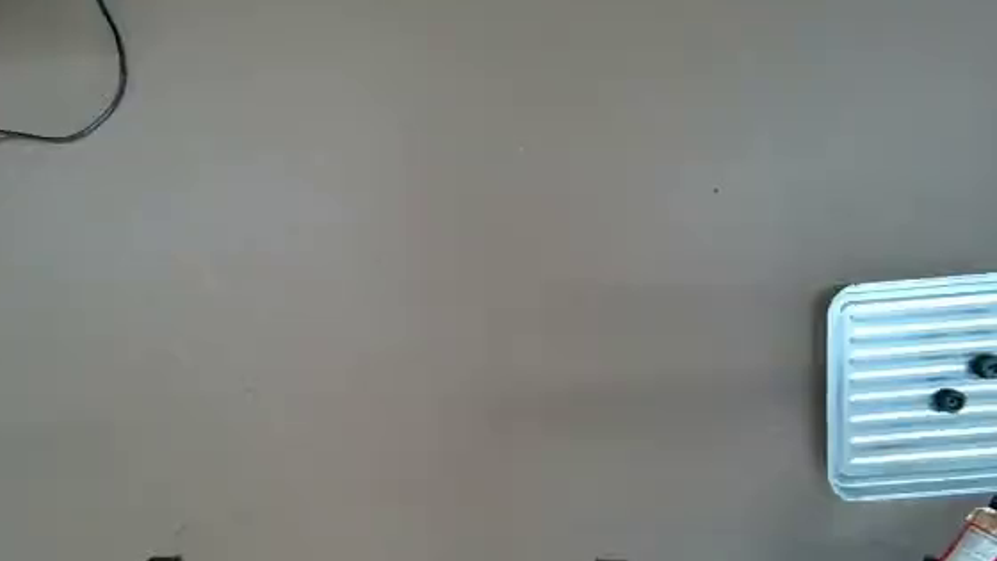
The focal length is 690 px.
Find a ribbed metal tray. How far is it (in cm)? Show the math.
Pixel: (903, 337)
Endpoints: (911, 280), (911, 495)
Apparent size = 495 − 280 = 215 px
True size ≈ 19.7 cm
Distance from the camera = focal length × true size / apparent size = 690 × 19.7 / 215 = 63.2 cm
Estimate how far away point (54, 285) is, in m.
0.621
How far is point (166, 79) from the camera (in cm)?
59.7
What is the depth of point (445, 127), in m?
0.600
